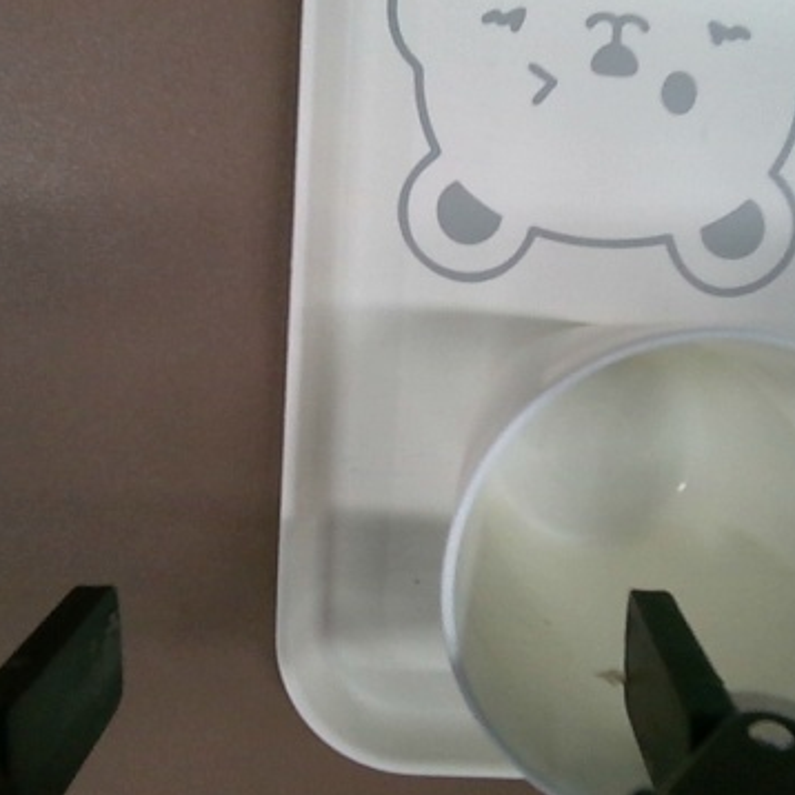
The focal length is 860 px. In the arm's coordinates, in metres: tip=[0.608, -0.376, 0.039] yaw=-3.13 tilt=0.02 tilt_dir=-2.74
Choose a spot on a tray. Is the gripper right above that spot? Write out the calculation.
Tray: pixel (653, 63)
Where the gripper would land: (380, 556)
Offset right in the image ~ 0.065 m
Offset up in the image ~ 0.115 m
Image right, in the arm's axes = (cos(yaw), sin(yaw)) = (cos(-3.13), sin(-3.13)) = (-1.000, -0.012)
Image up, in the arm's axes = (-sin(yaw), cos(yaw)) = (0.012, -1.000)
Move = offset right * image right + offset up * image up = 0.065 * (-1.000, -0.012) + 0.115 * (0.012, -1.000) = (-0.064, -0.116) m
New position = tip + move = (0.608, -0.376) + (-0.064, -0.116) = (0.544, -0.492) m
Length of the move = sqrt((-0.064)**2 + (-0.116)**2) = 0.132 m
Lined up (within 0.02 m)? 0.132 >= 0.02, so no
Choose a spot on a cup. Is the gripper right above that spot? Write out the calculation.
Cup: pixel (738, 474)
Where the gripper would land: (380, 556)
Offset right in the image ~ 0.083 m
Offset up in the image ~ 0.020 m
Image right, in the arm's axes = (cos(yaw), sin(yaw)) = (cos(-3.13), sin(-3.13)) = (-1.000, -0.012)
Image up, in the arm's axes = (-sin(yaw), cos(yaw)) = (0.012, -1.000)
Move = offset right * image right + offset up * image up = 0.083 * (-1.000, -0.012) + 0.020 * (0.012, -1.000) = (-0.083, -0.021) m
New position = tip + move = (0.608, -0.376) + (-0.083, -0.021) = (0.525, -0.397) m
Length of the move = sqrt((-0.083)**2 + (-0.021)**2) = 0.086 m
Lined up (within 0.02 m)? 0.086 >= 0.02, so no
